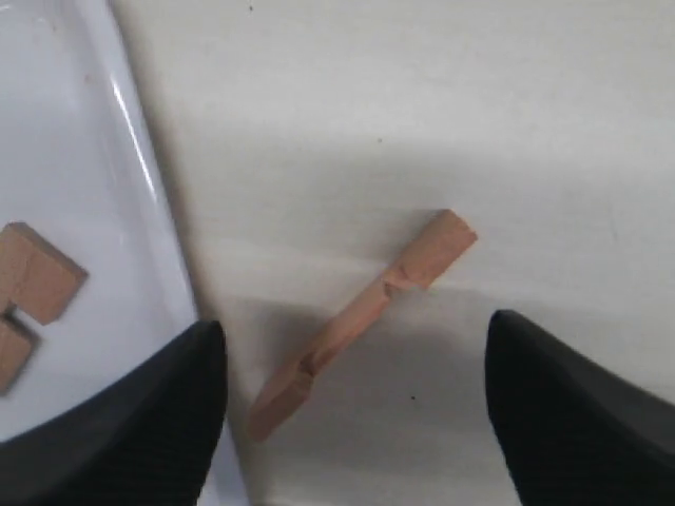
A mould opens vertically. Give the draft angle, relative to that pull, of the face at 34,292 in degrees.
89°
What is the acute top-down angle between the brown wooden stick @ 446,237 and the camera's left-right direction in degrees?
45°
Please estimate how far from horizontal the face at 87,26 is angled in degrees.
31°
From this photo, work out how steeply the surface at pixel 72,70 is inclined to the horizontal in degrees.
5°
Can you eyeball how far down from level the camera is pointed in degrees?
80°
